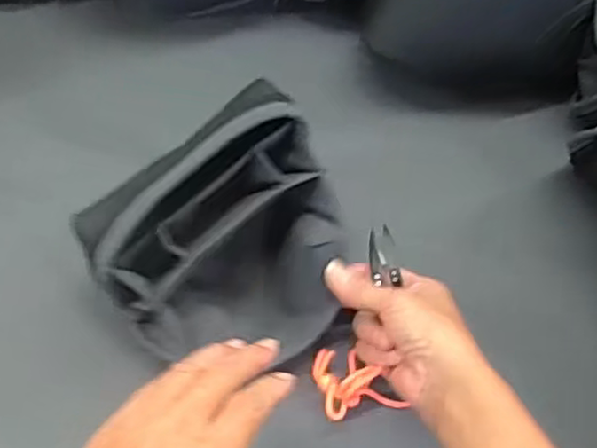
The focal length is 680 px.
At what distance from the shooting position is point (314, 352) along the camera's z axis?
0.469m

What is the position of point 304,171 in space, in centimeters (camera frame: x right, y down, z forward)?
(0.1, -3.2, 44.6)

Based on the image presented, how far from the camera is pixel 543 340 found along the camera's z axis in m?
0.528

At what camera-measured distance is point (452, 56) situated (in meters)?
0.572

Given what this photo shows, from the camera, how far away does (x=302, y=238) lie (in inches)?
18.13

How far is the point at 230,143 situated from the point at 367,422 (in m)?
0.215

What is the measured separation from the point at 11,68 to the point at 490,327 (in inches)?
19.27

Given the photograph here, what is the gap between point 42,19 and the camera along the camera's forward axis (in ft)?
2.082

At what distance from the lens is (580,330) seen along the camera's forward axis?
1.714 feet

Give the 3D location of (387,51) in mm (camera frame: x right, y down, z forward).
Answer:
(67, -135, 570)

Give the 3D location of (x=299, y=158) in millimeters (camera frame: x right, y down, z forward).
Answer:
(-2, -41, 451)

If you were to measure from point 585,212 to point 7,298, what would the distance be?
44.5 cm

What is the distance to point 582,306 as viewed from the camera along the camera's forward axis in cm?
52.6

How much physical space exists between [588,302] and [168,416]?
1.204 feet

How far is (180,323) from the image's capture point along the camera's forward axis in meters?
0.415

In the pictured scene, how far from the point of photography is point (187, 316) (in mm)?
425

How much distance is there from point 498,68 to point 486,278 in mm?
176

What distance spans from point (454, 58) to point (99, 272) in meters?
0.341
